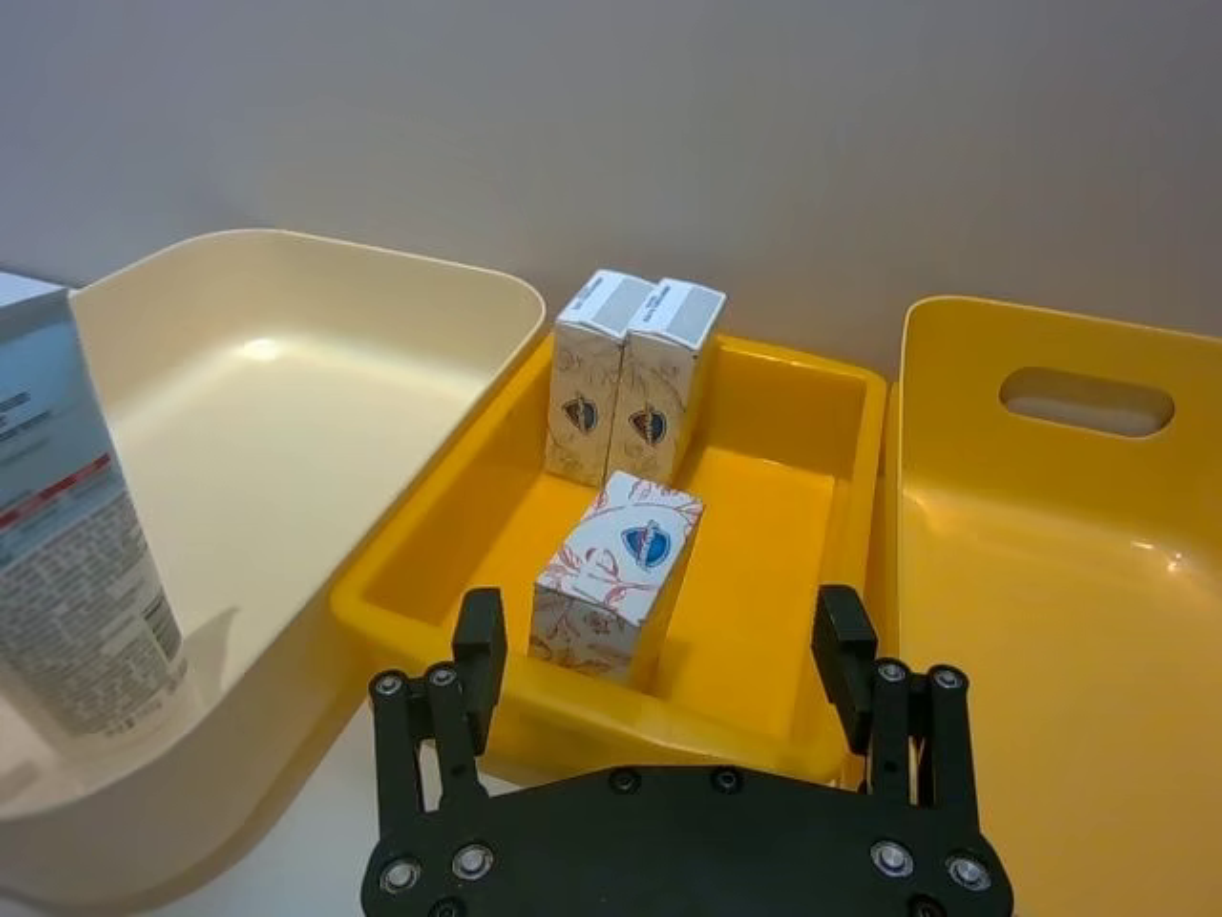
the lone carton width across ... 3.6cm
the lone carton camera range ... 23.0cm
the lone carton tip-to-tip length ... 6.9cm
